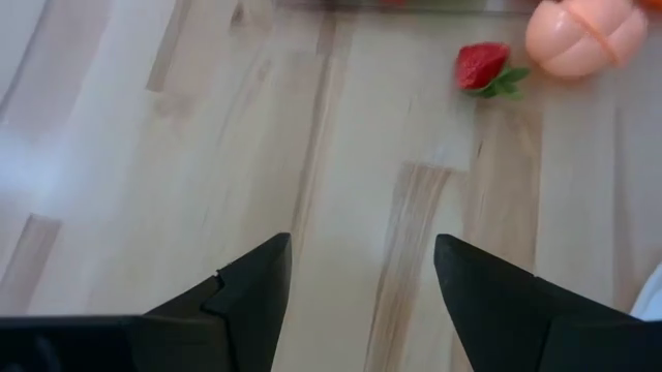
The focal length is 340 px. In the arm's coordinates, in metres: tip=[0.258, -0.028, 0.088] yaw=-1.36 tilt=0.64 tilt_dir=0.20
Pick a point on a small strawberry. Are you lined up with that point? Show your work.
Small strawberry: at (483, 65)
Going straight down, the gripper lands at: (351, 266)
Gap right in the image ≈ 0.078 m
Gap up in the image ≈ 0.113 m
Image right, in the arm's axes = (cos(yaw), sin(yaw)) = (cos(-1.36), sin(-1.36)) = (0.209, -0.978)
Image up, in the arm's axes = (-sin(yaw), cos(yaw)) = (0.978, 0.209)
Move = gap right × image right + gap up × image up = 0.078 × (0.209, -0.978) + 0.113 × (0.978, 0.209) = (0.127, -0.053) m
Goal = tip + move = (0.258, -0.028) + (0.127, -0.053) = (0.385, -0.081) m
Length of the move = √(0.127² + (-0.053)²) = 0.138 m
Lined up (within 0.02 m)? 0.138 ≥ 0.02, so no
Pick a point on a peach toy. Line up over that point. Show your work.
Peach toy: at (584, 37)
Going straight down, the gripper lands at: (351, 266)
Gap right in the image ≈ 0.130 m
Gap up in the image ≈ 0.119 m
Image right, in the arm's axes = (cos(yaw), sin(yaw)) = (cos(-1.36), sin(-1.36)) = (0.209, -0.978)
Image up, in the arm's axes = (-sin(yaw), cos(yaw)) = (0.978, 0.209)
Move = gap right × image right + gap up × image up = 0.130 × (0.209, -0.978) + 0.119 × (0.978, 0.209) = (0.144, -0.102) m
Goal = tip + move = (0.258, -0.028) + (0.144, -0.102) = (0.402, -0.130) m
Length of the move = √(0.144² + (-0.102)²) = 0.176 m
Lined up to begin with (within 0.02 m)? 0.176 ≥ 0.02, so no
